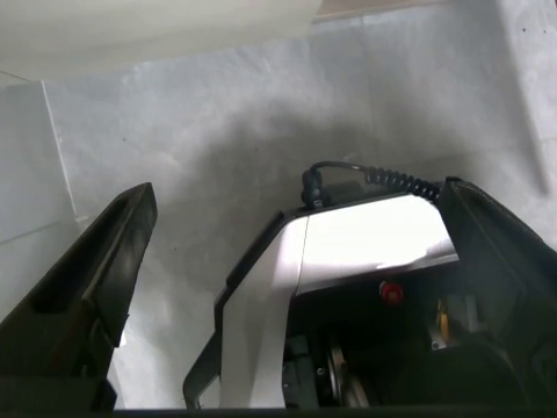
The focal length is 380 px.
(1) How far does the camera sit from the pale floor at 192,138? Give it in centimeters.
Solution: The estimated depth of the pale floor at 192,138 from the camera is 66.4 centimeters.
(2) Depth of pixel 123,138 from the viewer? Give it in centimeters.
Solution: Pixel 123,138 appears at a camera distance of 65.3 centimeters.
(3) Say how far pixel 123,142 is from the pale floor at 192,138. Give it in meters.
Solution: Taking depth into account, pixel 123,142 and the pale floor at 192,138 are 0.118 meters apart.
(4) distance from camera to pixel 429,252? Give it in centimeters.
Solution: Pixel 429,252 appears at a camera distance of 49.0 centimeters.
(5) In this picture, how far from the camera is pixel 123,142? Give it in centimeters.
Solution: The camera sees pixel 123,142 at a depth of 65.4 centimeters.
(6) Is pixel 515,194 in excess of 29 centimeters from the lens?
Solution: Yes
